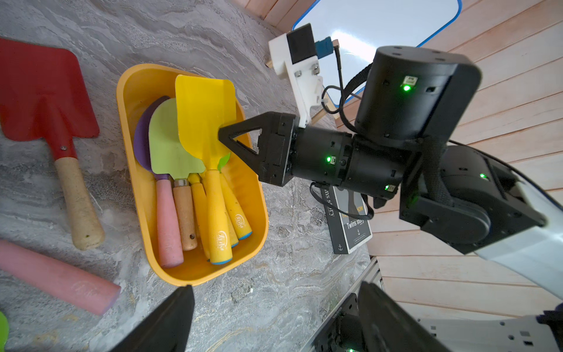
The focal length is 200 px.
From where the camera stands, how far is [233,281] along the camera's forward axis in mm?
310

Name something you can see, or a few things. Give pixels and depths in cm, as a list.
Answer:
- red shovel (46, 94): 20.3 cm
- yellow-orange storage box (194, 271): 23.0 cm
- yellow shovel (204, 116): 22.6 cm

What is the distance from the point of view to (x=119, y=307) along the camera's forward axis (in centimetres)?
21.4

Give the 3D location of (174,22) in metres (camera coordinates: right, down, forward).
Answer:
(-0.172, -0.249, 0.333)

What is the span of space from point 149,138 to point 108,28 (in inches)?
6.57

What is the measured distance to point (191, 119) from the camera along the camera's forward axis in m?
0.224

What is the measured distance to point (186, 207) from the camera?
10.21 inches

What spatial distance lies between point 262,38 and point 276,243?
464mm

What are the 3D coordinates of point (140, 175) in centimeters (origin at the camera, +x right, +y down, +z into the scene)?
(-17.2, -0.5, 24.9)

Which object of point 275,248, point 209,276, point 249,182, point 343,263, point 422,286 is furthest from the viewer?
point 422,286

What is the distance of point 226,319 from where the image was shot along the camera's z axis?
11.42 inches

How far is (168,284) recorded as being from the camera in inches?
9.78

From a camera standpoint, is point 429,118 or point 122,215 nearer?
point 429,118

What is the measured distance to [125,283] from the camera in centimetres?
22.1

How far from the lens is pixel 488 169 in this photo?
16.8 centimetres

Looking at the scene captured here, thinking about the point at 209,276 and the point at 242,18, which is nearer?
the point at 209,276

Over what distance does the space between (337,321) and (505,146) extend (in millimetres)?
570

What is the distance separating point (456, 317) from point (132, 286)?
2.676 feet
